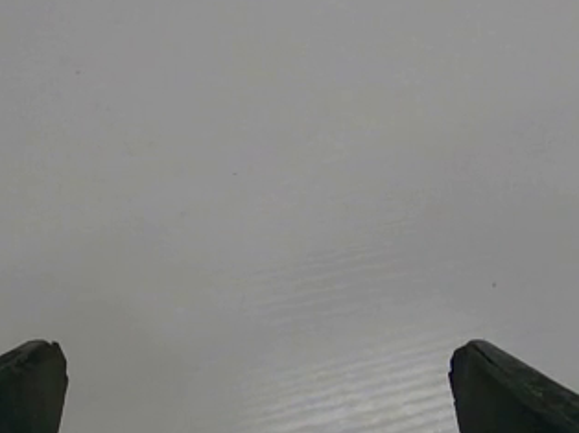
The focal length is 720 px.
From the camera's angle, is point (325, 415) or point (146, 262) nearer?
point (325, 415)

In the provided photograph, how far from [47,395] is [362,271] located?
6.66 inches

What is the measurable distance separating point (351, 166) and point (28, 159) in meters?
0.16

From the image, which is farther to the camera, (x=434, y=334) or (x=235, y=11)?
(x=235, y=11)

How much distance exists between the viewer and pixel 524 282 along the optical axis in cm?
27.0

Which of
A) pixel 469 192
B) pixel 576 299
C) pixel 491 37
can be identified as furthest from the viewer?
pixel 491 37

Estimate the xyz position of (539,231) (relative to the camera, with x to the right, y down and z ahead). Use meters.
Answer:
(0.095, 0.006, 0.275)

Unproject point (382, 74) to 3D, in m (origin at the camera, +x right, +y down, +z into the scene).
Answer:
(0.040, -0.060, 0.313)

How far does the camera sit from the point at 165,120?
13.09 inches

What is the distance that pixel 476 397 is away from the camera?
0.444 ft

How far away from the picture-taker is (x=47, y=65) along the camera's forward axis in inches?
14.16

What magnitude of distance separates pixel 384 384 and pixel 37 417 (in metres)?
0.17

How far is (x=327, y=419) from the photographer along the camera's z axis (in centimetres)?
27.1

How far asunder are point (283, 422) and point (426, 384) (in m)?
0.06

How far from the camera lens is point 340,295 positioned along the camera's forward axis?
0.29m

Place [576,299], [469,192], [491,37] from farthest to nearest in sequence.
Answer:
1. [491,37]
2. [469,192]
3. [576,299]

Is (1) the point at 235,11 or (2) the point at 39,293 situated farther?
(1) the point at 235,11

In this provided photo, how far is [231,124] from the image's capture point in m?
0.32

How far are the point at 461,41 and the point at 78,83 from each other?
17.9 cm

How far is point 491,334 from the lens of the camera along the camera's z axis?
267mm

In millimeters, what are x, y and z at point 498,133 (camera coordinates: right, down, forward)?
(84, -33, 292)

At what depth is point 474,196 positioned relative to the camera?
11.26 inches
